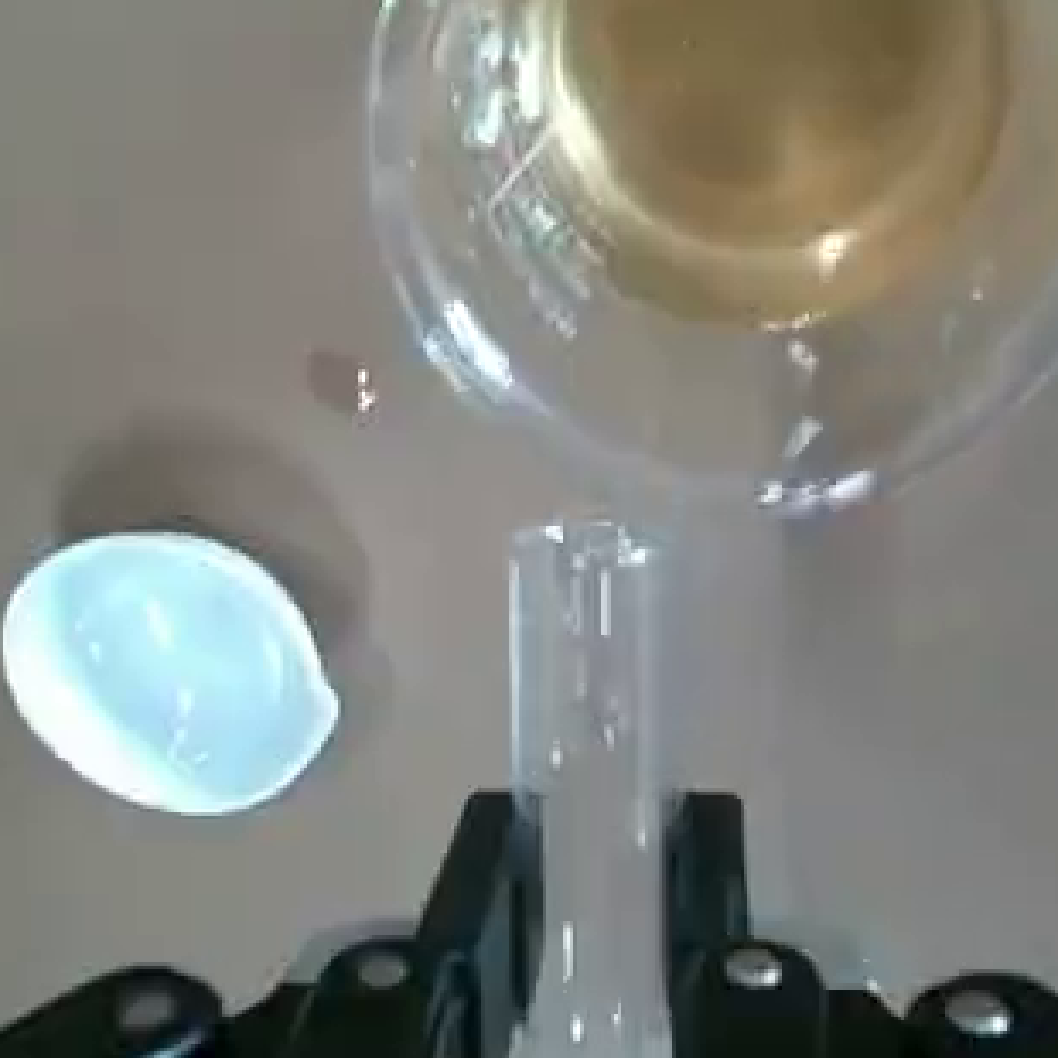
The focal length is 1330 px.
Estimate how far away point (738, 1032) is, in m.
0.100
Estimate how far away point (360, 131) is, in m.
0.234
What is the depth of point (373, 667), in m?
0.287
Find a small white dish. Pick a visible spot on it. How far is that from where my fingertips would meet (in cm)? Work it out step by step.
Where the fingertips would meet: at (608, 865), depth: about 15.6 cm
Small white dish: at (162, 656), depth: about 26.7 cm
Ahead = object depth - fingertip depth = 26.7 - 15.6 = 11.1 cm
Right of the fingertips: about -9.6 cm
Down from the fingertips: about -0.6 cm
Straight-line distance = sqrt(ahead^2 + right^2 + down^2) = sqrt(11.1^2 + (-9.6)^2 + (-0.6)^2) = 14.7 cm
